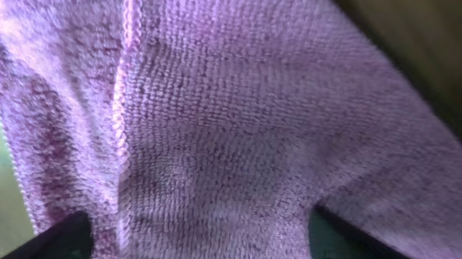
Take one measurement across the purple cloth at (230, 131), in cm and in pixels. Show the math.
Actual size: about 15.2 cm
Opposite edges: (4, 131), (449, 131)
Apparent size = 449 - 4 = 445 px
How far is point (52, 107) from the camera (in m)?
0.10
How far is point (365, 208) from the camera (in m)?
0.09
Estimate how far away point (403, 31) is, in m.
0.08
